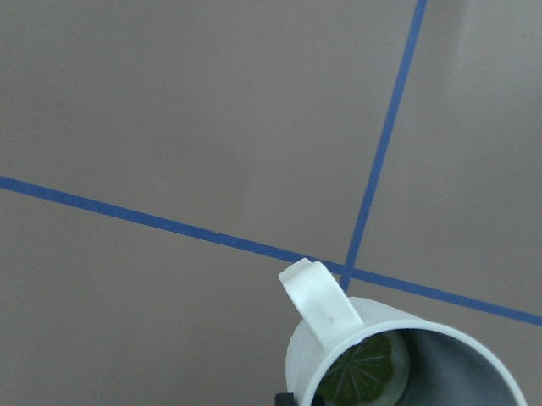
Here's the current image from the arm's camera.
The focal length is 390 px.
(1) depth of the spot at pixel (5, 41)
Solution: roughly 333 millimeters
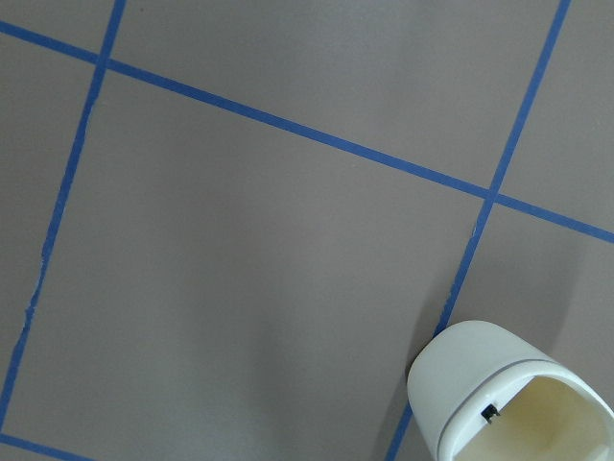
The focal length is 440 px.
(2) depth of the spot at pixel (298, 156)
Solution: roughly 437 millimeters
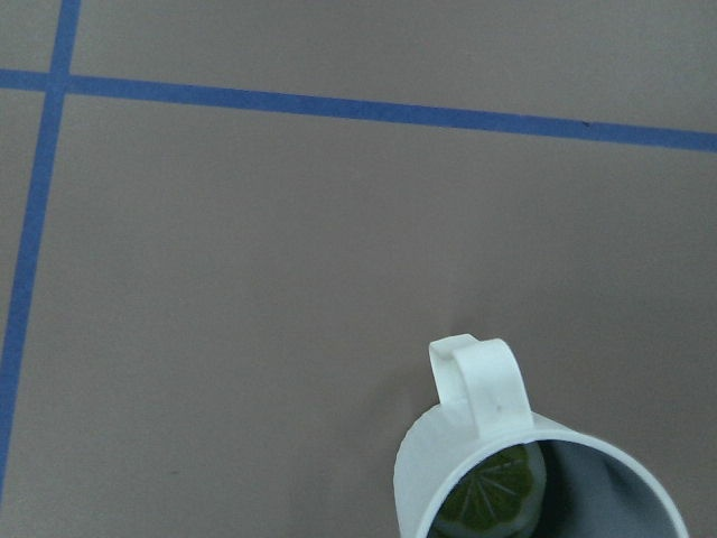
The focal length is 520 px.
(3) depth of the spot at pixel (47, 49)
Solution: roughly 262 millimeters
